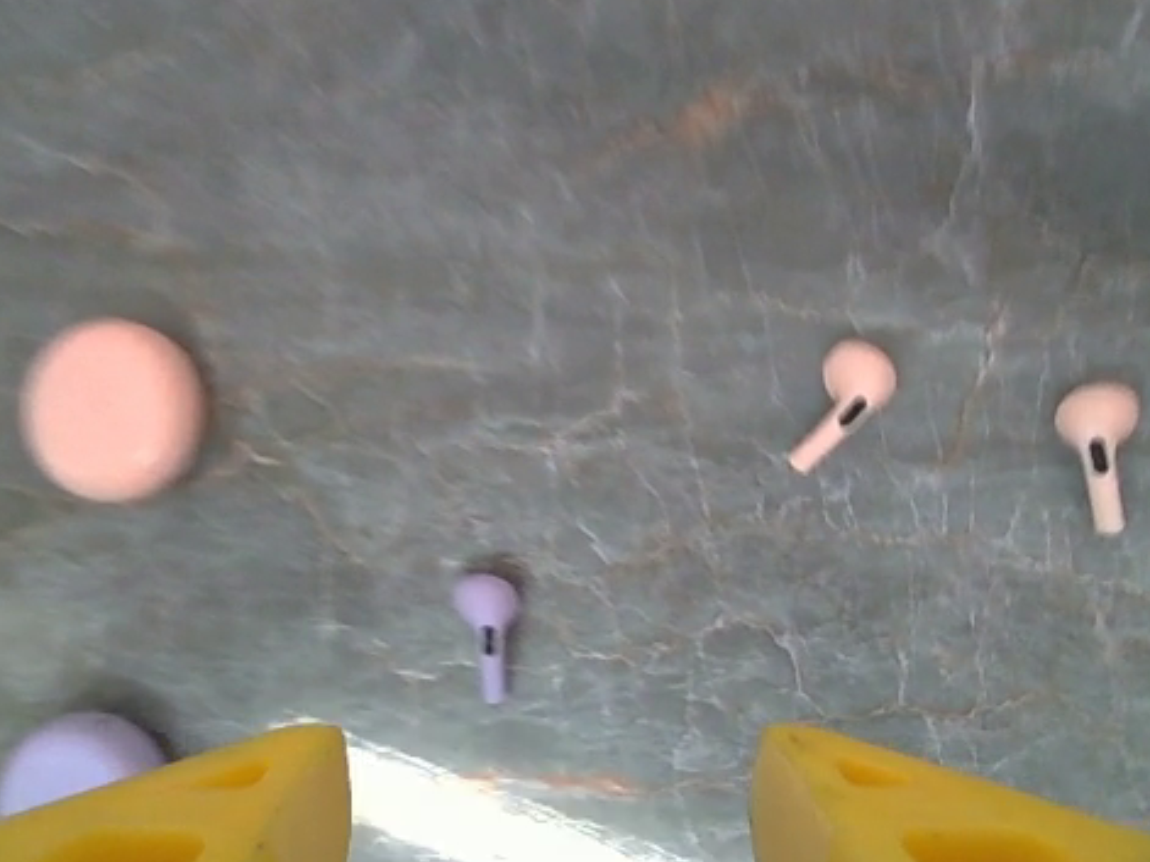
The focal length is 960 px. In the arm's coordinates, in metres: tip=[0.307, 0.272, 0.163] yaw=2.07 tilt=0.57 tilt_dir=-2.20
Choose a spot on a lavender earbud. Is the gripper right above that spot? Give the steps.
Lavender earbud: pixel (484, 621)
Spot straight below the gripper: (704, 582)
Offset right in the picture ~ -0.052 m
Offset up in the picture ~ -0.010 m
Picture right, in the arm's axes = (cos(yaw), sin(yaw)) = (cos(2.07), sin(2.07)) = (-0.479, 0.878)
Picture up, in the arm's axes = (-sin(yaw), cos(yaw)) = (-0.878, -0.479)
Move = offset right * picture right + offset up * picture up = -0.052 * (-0.479, 0.878) + (-0.010) * (-0.878, -0.479) = (0.034, -0.041) m
Target = tip + move = (0.307, 0.272) + (0.034, -0.041) = (0.341, 0.231) m
Length of the move = sqrt(0.034**2 + (-0.041)**2) = 0.053 m
Lined up (within 0.02 m)? 0.053 >= 0.02, so no
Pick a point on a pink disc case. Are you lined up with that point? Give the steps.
Pink disc case: pixel (113, 409)
Spot straight below the gripper: (704, 582)
Offset right in the picture ~ -0.151 m
Offset up in the picture ~ 0.043 m
Picture right, in the arm's axes = (cos(yaw), sin(yaw)) = (cos(2.07), sin(2.07)) = (-0.479, 0.878)
Picture up, in the arm's axes = (-sin(yaw), cos(yaw)) = (-0.878, -0.479)
Move = offset right * picture right + offset up * picture up = -0.151 * (-0.479, 0.878) + 0.043 * (-0.878, -0.479) = (0.035, -0.153) m
Target = tip + move = (0.307, 0.272) + (0.035, -0.153) = (0.342, 0.119) m
Length of the move = sqrt(0.035**2 + (-0.153)**2) = 0.157 m
Lined up (within 0.02 m)? 0.157 >= 0.02, so no
